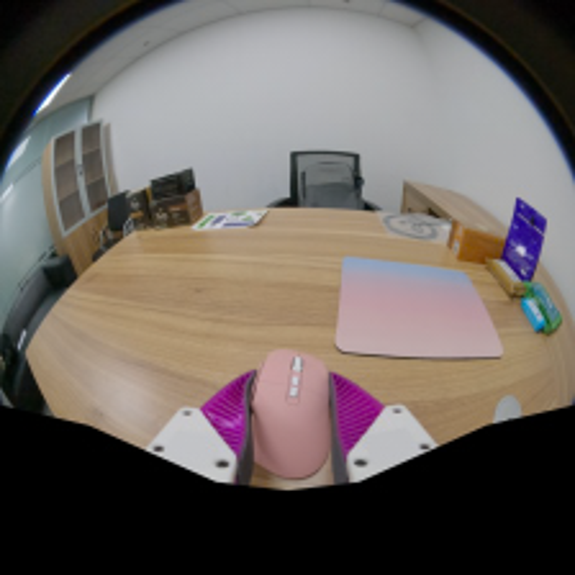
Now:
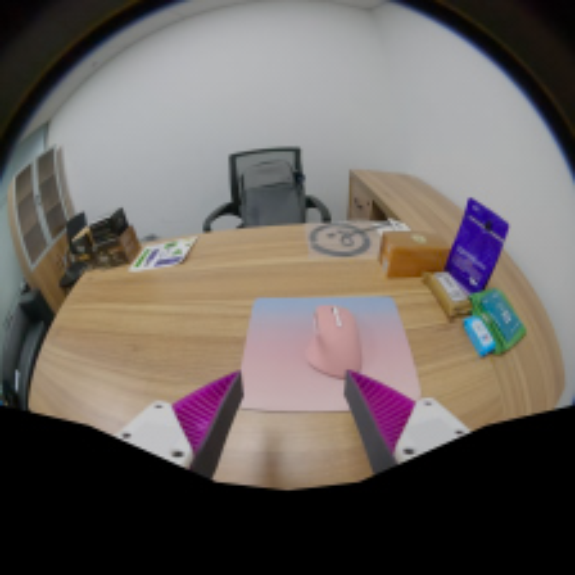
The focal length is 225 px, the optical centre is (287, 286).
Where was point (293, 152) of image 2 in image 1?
[353, 157]
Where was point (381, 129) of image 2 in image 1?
[431, 147]
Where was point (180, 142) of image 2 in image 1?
[239, 136]
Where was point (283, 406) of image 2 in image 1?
[391, 351]
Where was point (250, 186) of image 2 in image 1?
[311, 182]
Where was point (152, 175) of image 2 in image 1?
[207, 165]
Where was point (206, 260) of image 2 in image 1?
[282, 226]
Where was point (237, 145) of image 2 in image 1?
[296, 145]
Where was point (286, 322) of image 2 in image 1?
[379, 277]
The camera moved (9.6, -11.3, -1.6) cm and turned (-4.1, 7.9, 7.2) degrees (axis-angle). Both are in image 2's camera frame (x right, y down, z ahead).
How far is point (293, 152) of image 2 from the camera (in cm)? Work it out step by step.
Same point in image 1: (353, 157)
Lens distortion: too large to triangulate
Depth ≈ 113.3 cm
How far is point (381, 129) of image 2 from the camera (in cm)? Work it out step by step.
Same point in image 1: (431, 147)
Lens distortion: too large to triangulate
Depth ≈ 124.9 cm
